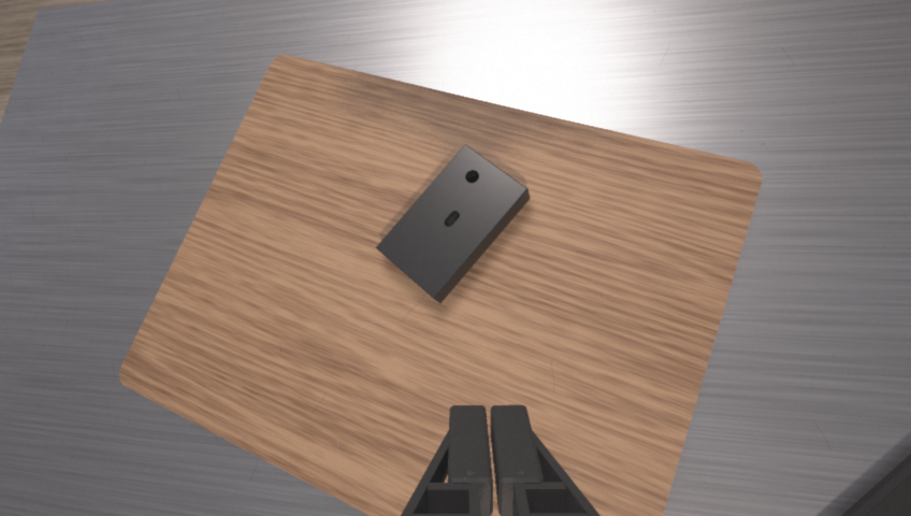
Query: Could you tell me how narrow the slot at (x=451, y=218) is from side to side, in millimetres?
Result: 5
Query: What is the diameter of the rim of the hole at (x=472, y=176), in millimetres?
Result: 7
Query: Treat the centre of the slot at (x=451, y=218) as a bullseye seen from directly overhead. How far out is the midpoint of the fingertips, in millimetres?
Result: 92
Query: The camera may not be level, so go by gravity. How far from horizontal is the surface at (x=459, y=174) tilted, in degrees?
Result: 1
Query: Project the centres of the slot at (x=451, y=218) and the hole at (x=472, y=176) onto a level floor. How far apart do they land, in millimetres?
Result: 23
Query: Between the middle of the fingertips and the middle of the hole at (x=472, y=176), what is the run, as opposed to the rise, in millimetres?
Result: 108
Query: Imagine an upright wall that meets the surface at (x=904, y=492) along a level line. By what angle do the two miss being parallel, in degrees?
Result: 90
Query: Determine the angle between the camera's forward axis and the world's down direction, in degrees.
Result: 20
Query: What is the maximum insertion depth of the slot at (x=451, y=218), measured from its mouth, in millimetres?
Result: 4
